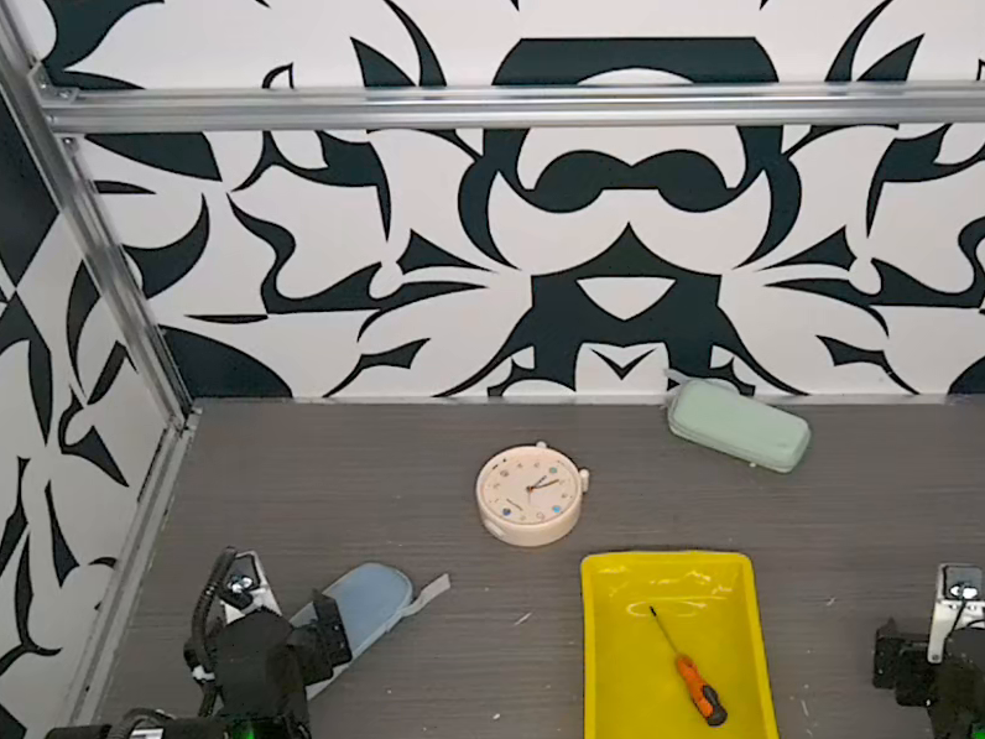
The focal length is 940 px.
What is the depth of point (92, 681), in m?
1.038
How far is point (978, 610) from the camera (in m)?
0.844
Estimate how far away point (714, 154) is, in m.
1.027
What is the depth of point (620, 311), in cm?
118.0
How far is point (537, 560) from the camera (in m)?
1.084
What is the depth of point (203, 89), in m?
0.955
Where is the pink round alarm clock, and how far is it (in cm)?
(530, 495), 110.7 cm
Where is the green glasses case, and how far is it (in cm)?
(770, 438), 116.8 cm
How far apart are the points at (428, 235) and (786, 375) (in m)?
0.502
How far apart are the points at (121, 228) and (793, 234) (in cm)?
77.7
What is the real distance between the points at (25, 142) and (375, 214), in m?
0.356
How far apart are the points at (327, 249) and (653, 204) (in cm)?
38.7
